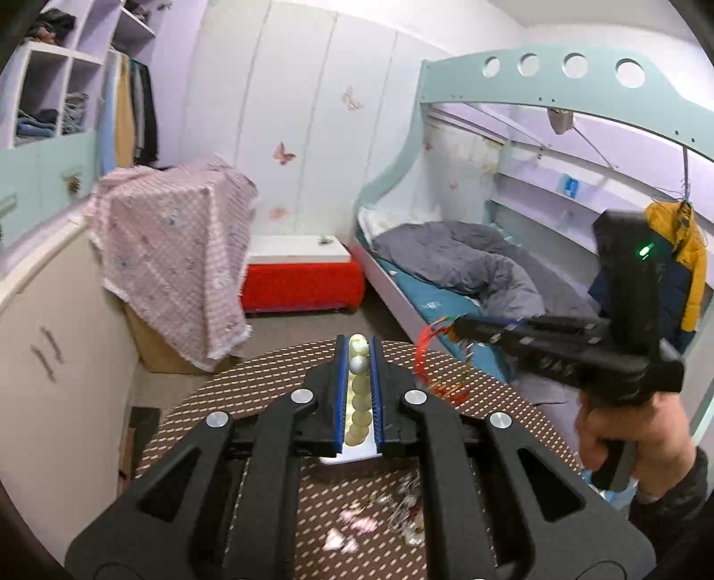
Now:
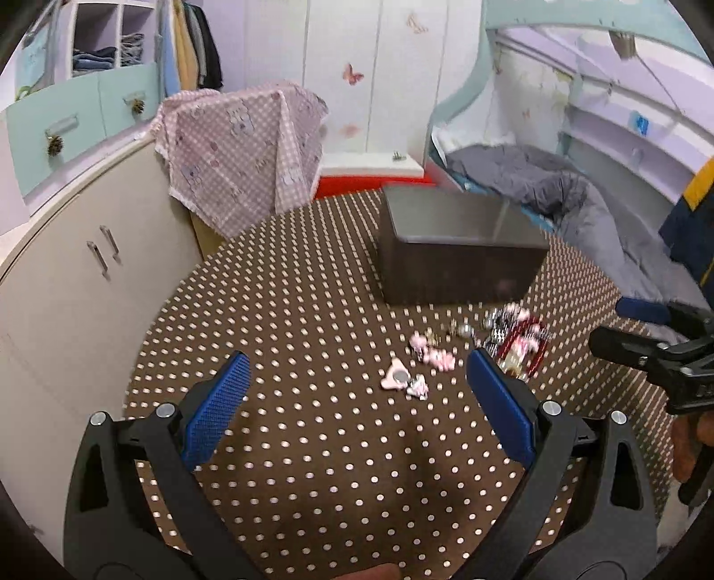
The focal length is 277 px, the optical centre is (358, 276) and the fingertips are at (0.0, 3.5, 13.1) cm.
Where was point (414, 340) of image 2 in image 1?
[343, 514]
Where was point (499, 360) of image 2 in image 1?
[410, 521]
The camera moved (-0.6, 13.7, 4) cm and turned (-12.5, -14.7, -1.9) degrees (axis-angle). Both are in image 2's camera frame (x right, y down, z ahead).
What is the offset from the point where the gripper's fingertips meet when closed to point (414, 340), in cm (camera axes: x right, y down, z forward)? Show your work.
In image 1: (343, 514)
Lens distortion: too large to triangulate
Depth ≈ 19.5 cm
Right of the camera ≈ 4.1 cm
Down from the camera ≈ 4.6 cm
From the fingertips = (right, down, depth) - fingertips = (4.1, 4.6, 19.5) - (0.0, 3.5, 13.1) = (4.1, 1.1, 6.4) cm
Between the fingers? no
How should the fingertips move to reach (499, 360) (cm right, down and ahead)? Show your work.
In image 1: (410, 521)
Lens distortion: too large to triangulate
Depth ≈ 17.6 cm
Right of the camera ≈ 10.3 cm
Down from the camera ≈ 6.1 cm
From the fingertips = (right, down, depth) - fingertips = (10.3, 6.1, 17.6) - (0.0, 3.5, 13.1) = (10.3, 2.6, 4.5) cm
Between the fingers? no
